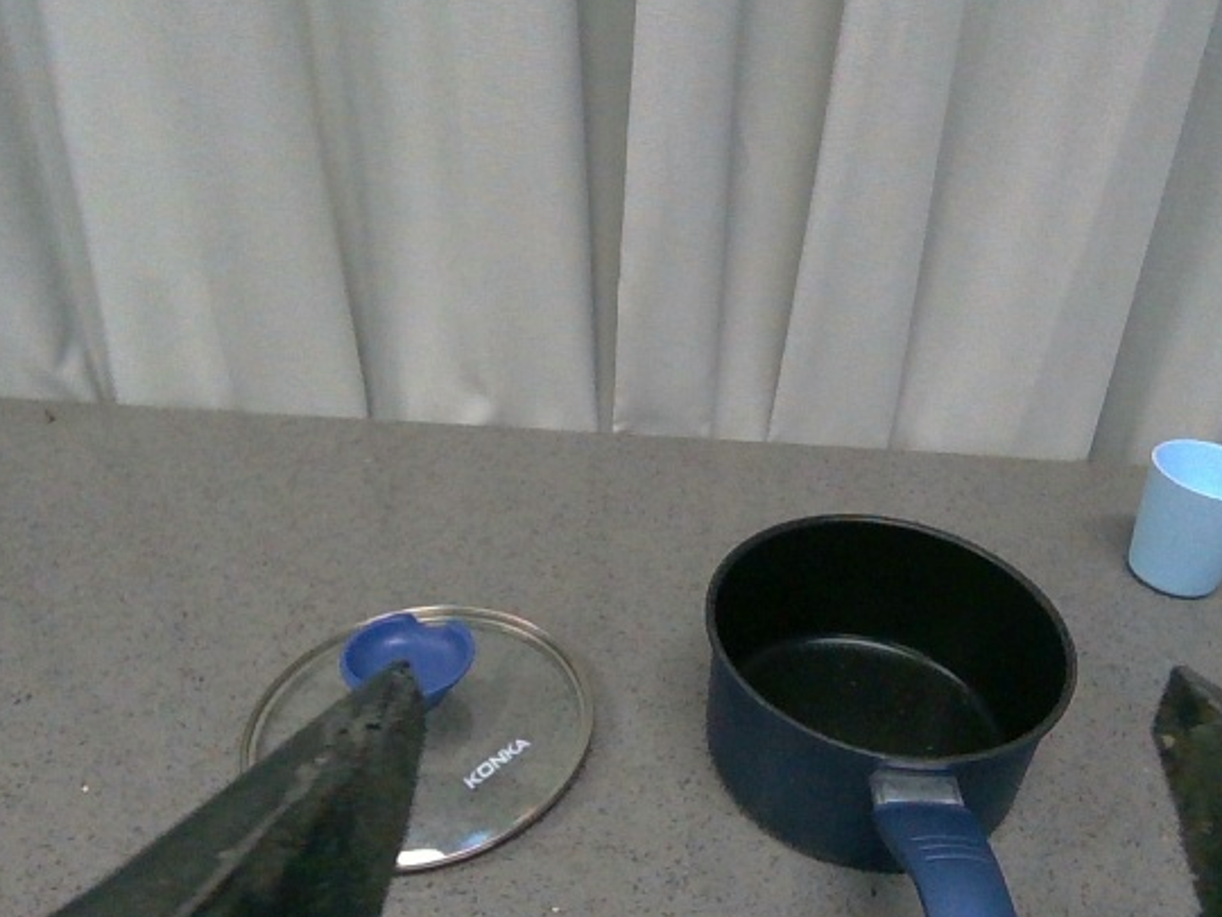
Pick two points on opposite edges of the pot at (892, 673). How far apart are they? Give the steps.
Real size ≈ 13.0 cm
Opposite edges: (727, 786), (1019, 786)
Size in the image = 1019 − 727 = 292 px
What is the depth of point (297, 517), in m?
0.609
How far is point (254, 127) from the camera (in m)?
0.603
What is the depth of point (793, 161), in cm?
62.4
